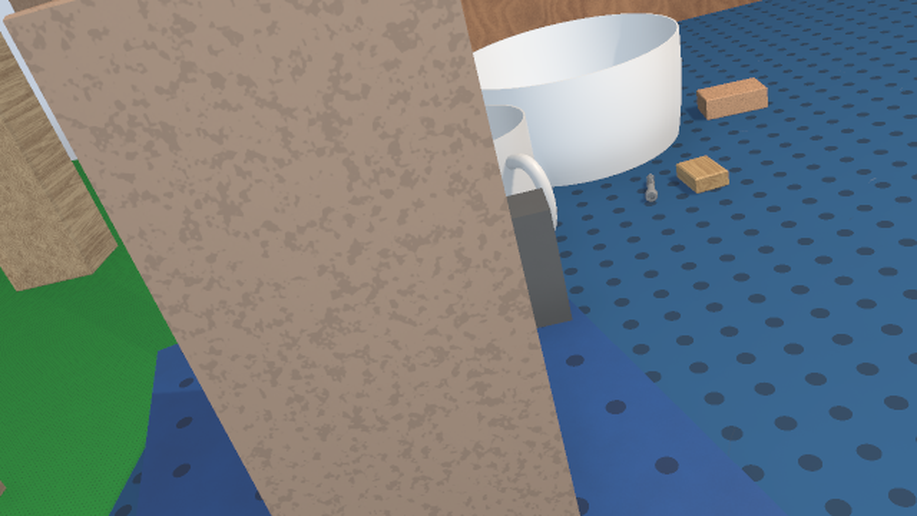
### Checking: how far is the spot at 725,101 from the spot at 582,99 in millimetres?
174

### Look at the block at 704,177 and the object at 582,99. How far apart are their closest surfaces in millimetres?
45

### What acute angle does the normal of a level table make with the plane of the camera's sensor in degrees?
28

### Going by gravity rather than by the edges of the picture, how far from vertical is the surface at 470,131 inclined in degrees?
0

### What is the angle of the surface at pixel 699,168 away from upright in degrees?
90

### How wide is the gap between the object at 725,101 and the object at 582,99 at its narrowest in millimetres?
22

